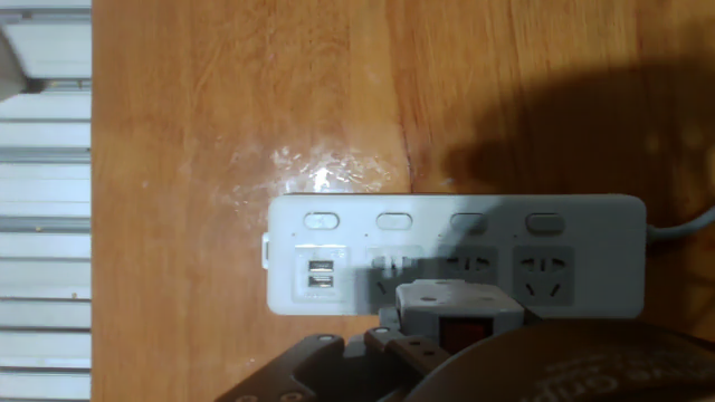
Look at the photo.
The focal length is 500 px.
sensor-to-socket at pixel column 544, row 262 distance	285 millimeters
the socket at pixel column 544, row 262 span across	34 millimeters
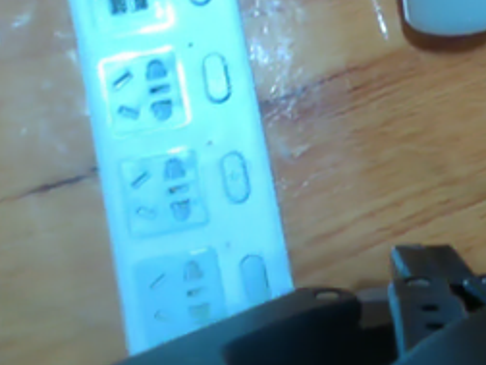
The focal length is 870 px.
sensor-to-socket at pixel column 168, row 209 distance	359 millimeters
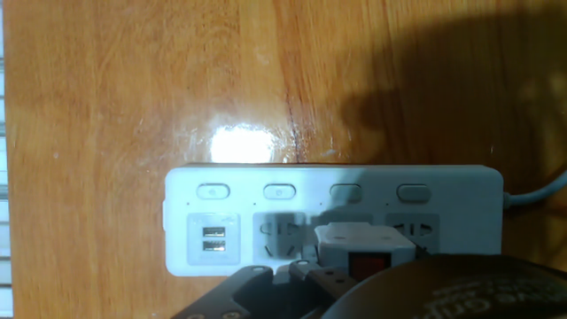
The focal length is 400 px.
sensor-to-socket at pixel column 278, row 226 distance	254 millimeters
